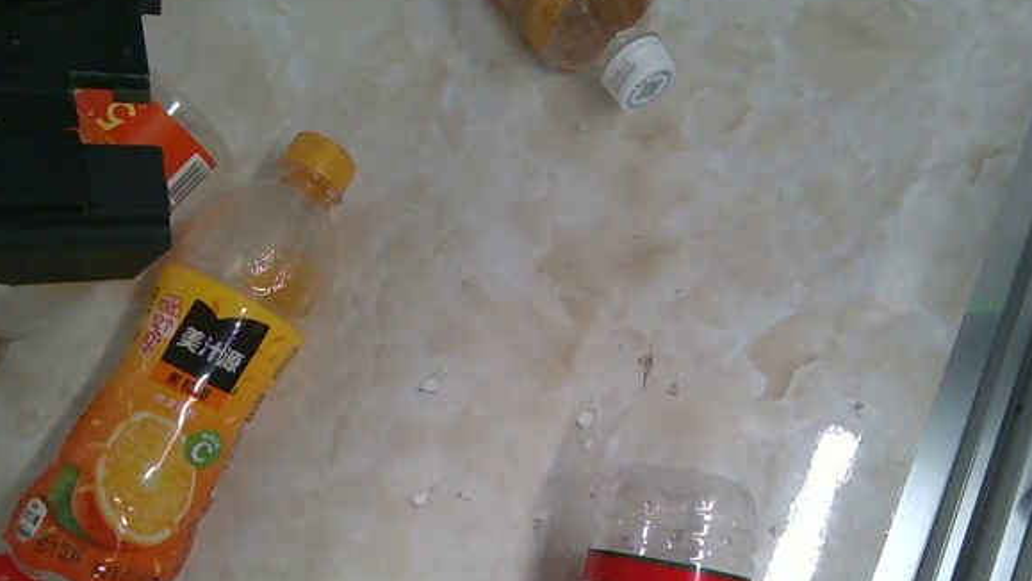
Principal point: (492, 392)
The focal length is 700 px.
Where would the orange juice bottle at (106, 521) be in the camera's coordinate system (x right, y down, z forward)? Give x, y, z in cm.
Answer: (-13.8, 4.6, 24.9)
